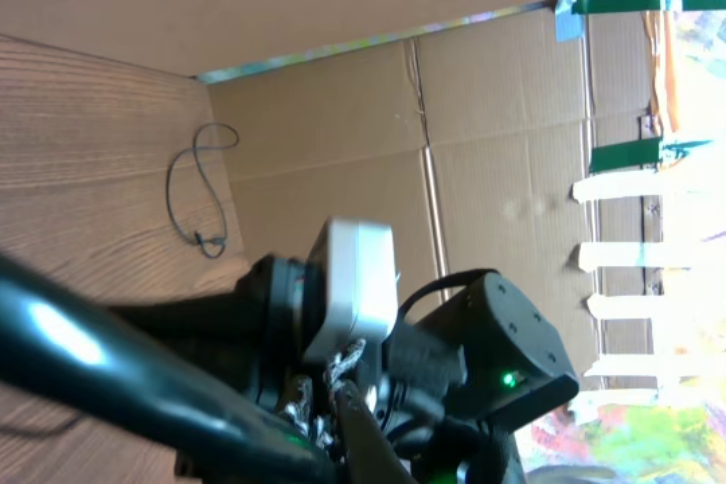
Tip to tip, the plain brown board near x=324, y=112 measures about three hundred ninety-three millimetres.
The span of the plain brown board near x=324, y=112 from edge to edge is two hundred five millimetres.
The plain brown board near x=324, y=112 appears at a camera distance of nine hundred ten millimetres.
